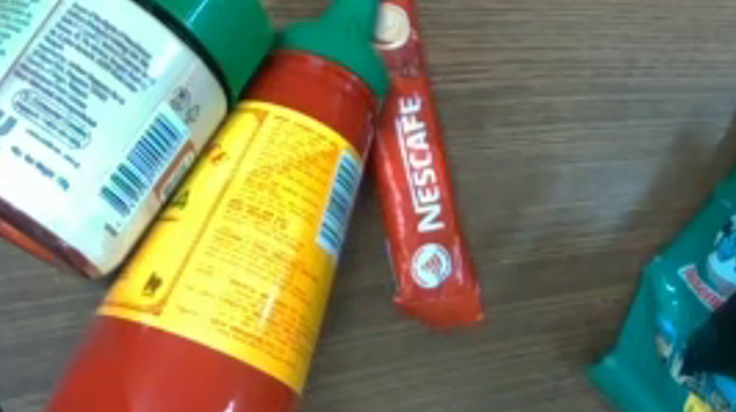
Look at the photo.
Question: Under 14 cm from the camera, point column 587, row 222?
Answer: No.

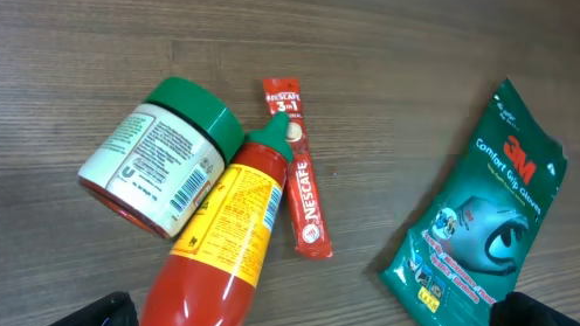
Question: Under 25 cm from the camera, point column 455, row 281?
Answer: No.

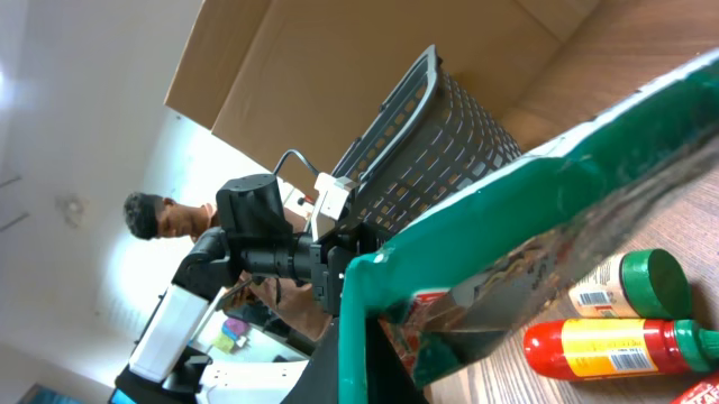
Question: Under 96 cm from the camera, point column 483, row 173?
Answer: Yes.

